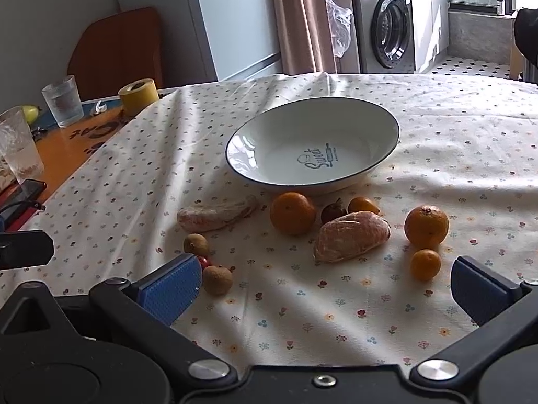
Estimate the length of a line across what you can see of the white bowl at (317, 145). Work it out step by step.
Actual span: about 20.1 cm
Edges: (227, 160), (399, 132)
Apparent span = sqrt((399 - 227)^2 + (160 - 132)^2) = 174 px
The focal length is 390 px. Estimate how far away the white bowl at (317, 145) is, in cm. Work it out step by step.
Distance from the camera = focal length * actual span / apparent span = 390 * 20.1 / 174 = 45.1 cm
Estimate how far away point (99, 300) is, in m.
0.08
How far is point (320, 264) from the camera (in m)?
0.34
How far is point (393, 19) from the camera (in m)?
2.02
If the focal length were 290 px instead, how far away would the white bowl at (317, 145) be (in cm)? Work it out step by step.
Distance from the camera = focal length * actual span / apparent span = 290 * 20.1 / 174 = 33.5 cm
